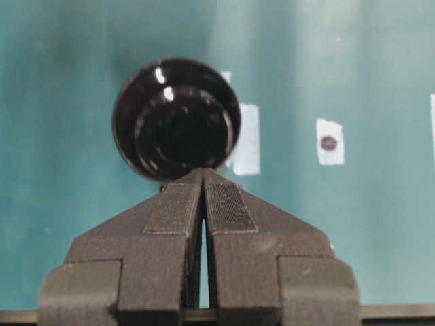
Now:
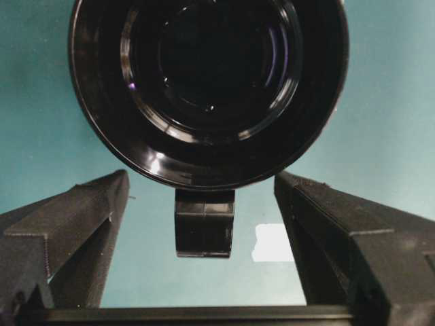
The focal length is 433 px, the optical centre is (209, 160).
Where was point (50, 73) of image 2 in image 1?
[92, 153]
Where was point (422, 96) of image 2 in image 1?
[309, 164]
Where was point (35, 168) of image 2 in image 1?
[74, 211]
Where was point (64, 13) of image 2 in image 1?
[104, 120]
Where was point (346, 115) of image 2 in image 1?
[266, 176]
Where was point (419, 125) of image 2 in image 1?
[309, 182]
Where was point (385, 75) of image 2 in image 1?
[286, 153]
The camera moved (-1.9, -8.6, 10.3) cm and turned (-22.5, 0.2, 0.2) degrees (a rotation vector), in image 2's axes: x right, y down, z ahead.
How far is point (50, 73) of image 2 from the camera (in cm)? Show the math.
Same point in image 1: (92, 153)
Lens distortion: small
With the camera's turn undone = (92, 153) rotated by (22.5, -0.2, -0.2) degrees = (79, -27)
Disparity in y = -27 - 73 = -100 px
Pixels from centre = -27 - 160 = -187 px
Depth = (focal length × move down - pixels from centre × move ahead) / disparity = (433 × (-8.6) - (-187) × 10.3) / (-100) = (-3723.8 - (-1926.1)) / (-100) = -1797.7 / (-100) = 18.0 cm
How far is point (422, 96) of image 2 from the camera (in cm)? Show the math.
Same point in image 1: (309, 164)
Lens distortion: small
With the camera's turn undone = (309, 164) rotated by (22.5, -0.2, -0.2) degrees = (315, -15)
Disparity in y = -15 - 96 = -111 px
Pixels from centre = -15 - 160 = -175 px
Depth = (focal length × move down - pixels from centre × move ahead) / disparity = (433 × (-8.6) - (-175) × 10.3) / (-111) = (-3723.8 - (-1802.5)) / (-111) = -1921.3 / (-111) = 17.3 cm
